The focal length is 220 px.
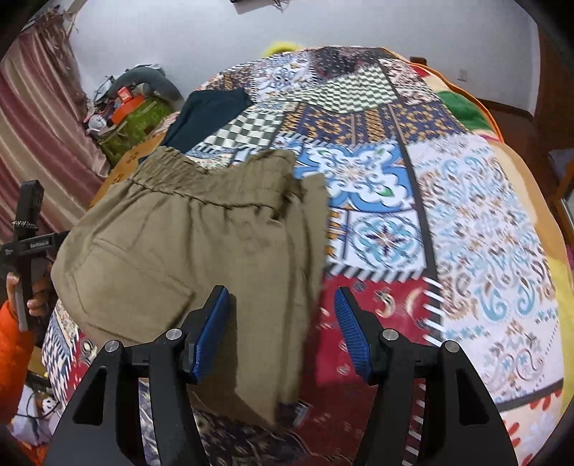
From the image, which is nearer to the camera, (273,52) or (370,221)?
(370,221)

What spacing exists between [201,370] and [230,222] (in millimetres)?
113

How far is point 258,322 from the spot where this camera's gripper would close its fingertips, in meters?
0.021

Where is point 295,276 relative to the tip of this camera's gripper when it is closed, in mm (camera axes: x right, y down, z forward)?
(8, -13, 6)

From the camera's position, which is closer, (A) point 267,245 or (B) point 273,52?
(A) point 267,245

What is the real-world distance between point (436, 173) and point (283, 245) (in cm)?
16.6

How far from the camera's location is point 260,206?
0.163 m

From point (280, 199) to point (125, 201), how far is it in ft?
0.484

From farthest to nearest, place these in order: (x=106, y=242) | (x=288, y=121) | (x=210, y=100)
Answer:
(x=210, y=100) > (x=288, y=121) > (x=106, y=242)

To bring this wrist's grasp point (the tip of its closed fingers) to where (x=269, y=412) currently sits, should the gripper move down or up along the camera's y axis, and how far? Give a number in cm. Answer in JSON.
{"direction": "down", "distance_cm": 5.3}

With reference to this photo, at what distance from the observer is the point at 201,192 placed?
179 mm

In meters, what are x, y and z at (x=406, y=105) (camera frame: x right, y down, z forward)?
(0.207, -0.218, 0.275)

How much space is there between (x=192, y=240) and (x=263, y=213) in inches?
2.13

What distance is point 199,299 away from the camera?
12.4 cm

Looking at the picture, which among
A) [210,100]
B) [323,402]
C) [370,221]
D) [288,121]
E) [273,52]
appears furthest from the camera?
[273,52]

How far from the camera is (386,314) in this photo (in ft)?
0.410

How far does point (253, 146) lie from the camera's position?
28.4cm

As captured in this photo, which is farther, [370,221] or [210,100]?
[210,100]

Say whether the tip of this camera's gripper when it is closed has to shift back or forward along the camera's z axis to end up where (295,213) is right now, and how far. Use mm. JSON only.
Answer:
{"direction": "forward", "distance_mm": 39}

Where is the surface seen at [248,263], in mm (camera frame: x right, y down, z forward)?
(-20, 16, 139)

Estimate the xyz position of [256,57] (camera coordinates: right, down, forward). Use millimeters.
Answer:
(-160, -1194, 1110)

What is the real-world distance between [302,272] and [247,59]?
1.584 meters

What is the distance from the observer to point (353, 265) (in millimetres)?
154

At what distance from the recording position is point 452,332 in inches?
3.68

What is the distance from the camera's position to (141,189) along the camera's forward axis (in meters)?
0.183

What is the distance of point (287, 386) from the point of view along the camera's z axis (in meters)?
0.097

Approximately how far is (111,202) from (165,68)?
175.0cm
